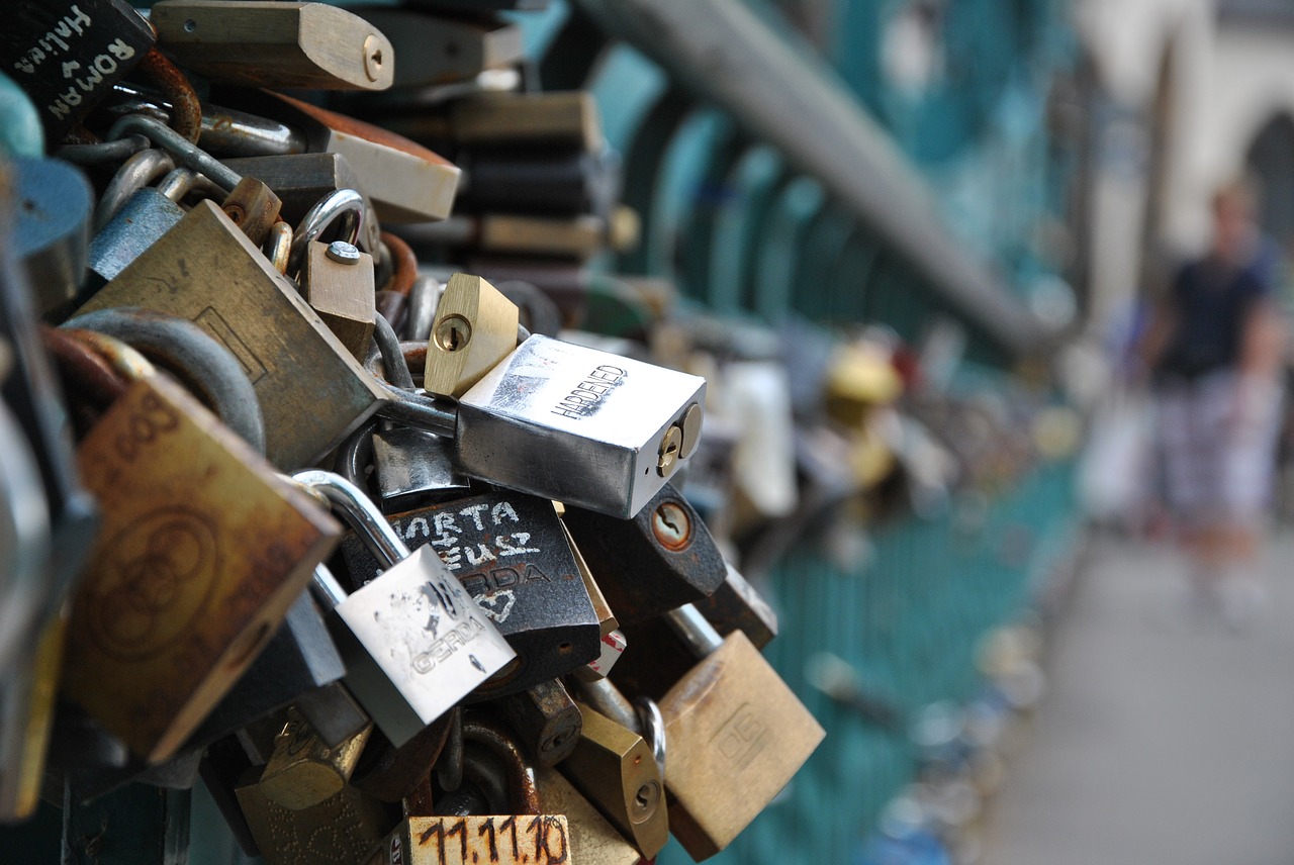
What is the distance between the padlock located at (179,560) and the point at (341,276), measured point to point? Roughly is fine. Answer: Best guess: 9 centimeters.
Depth estimate for the silver padlock located at (568,425), please. Roughly is fine. Answer: 39 centimeters or so.
Give me the range from the camera to the steel shackle loop located at (356,513). Roughly is fine. Answer: Looks like 38 centimeters.
Say the depth of the point at (341,276). Roughly is fine. Answer: The camera is 40 centimeters from the point at (341,276).
How far is the padlock shackle located at (176,148) from me, looking through this camera? Roughly is fine. Answer: Somewhere near 41 centimeters.
